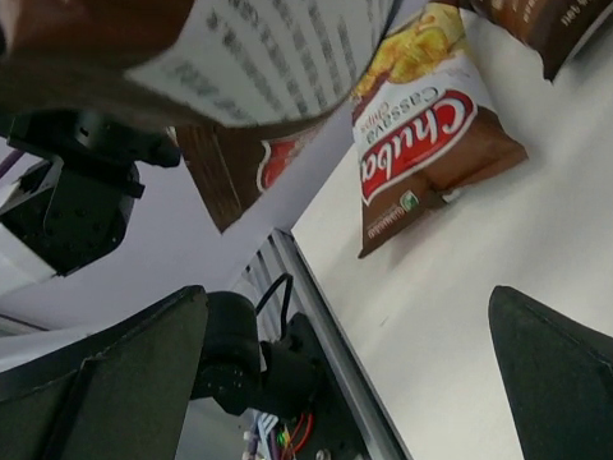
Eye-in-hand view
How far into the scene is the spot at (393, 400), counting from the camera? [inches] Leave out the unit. 15.7
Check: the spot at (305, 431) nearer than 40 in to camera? yes
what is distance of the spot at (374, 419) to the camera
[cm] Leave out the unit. 41.0
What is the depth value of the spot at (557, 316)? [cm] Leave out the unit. 11.1
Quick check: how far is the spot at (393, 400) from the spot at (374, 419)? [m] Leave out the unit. 0.026
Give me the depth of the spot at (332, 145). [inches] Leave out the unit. 28.4
